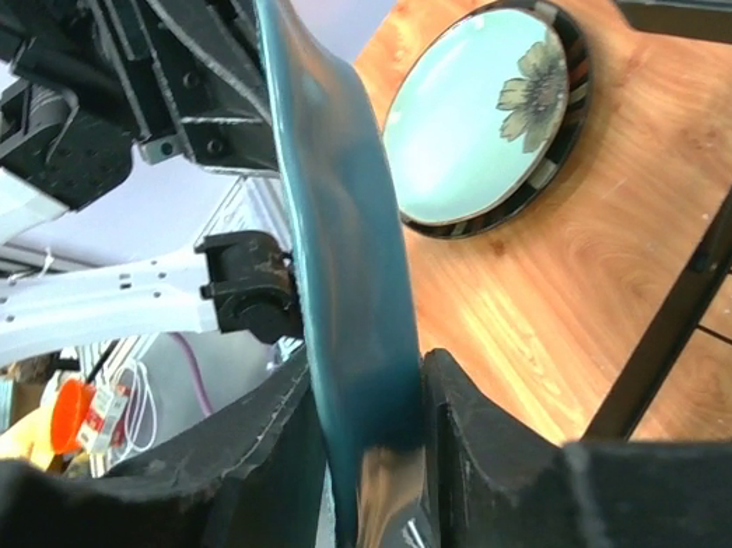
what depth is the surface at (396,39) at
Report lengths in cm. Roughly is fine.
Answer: about 67 cm
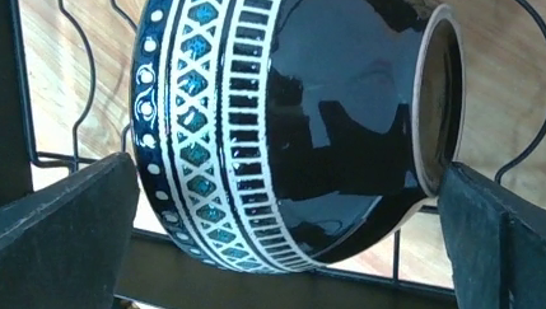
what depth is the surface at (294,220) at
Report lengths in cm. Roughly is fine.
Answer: about 13 cm
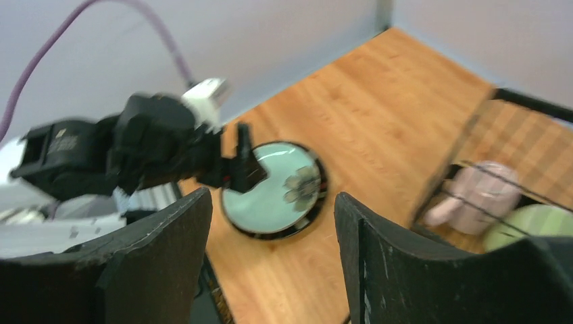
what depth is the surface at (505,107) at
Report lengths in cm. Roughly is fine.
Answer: about 59 cm
